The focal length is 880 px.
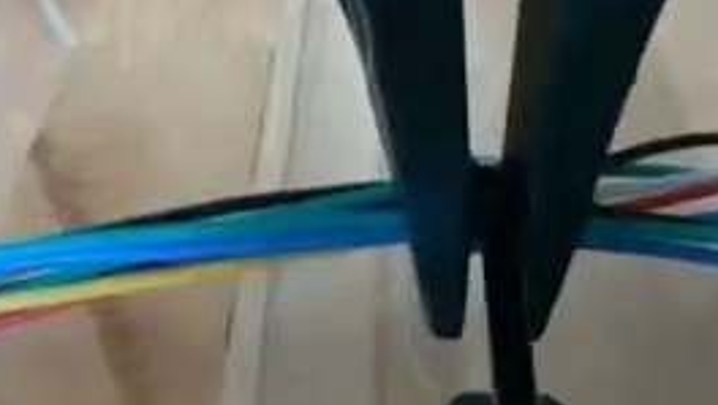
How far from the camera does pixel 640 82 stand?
8.19 inches

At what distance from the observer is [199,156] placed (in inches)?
7.41

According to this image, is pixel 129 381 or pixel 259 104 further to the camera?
pixel 259 104

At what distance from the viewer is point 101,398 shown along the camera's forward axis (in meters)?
0.144

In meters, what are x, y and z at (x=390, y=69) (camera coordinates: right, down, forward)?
(0.004, -0.017, 0.118)

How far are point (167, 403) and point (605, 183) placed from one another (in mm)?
96

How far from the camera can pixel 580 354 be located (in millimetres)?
149

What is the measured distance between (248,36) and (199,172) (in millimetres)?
51

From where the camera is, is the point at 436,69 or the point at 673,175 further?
the point at 673,175

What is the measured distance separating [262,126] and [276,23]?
0.138ft

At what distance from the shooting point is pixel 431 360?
5.85 inches

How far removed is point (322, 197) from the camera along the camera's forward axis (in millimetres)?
136

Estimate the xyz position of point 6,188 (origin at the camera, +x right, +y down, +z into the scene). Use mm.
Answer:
(-69, -2, 180)

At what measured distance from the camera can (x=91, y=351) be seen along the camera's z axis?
151 mm

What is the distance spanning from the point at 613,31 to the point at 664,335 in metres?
0.060

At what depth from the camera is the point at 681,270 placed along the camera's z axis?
0.536ft
